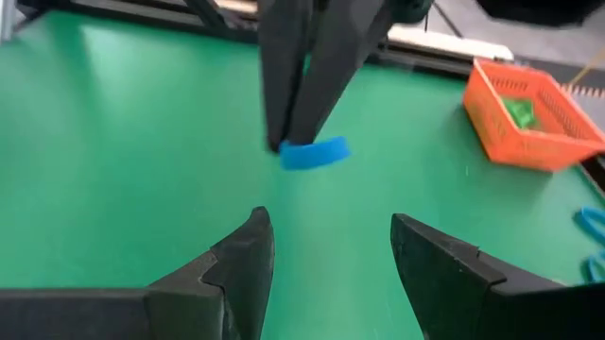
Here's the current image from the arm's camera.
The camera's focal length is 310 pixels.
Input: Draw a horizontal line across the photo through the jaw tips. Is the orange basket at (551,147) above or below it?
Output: above
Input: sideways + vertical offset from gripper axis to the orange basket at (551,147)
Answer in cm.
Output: 25.5 centimetres to the right, 3.7 centimetres down
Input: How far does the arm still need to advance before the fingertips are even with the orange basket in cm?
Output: 22.4 centimetres
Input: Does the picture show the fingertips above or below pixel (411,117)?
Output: below
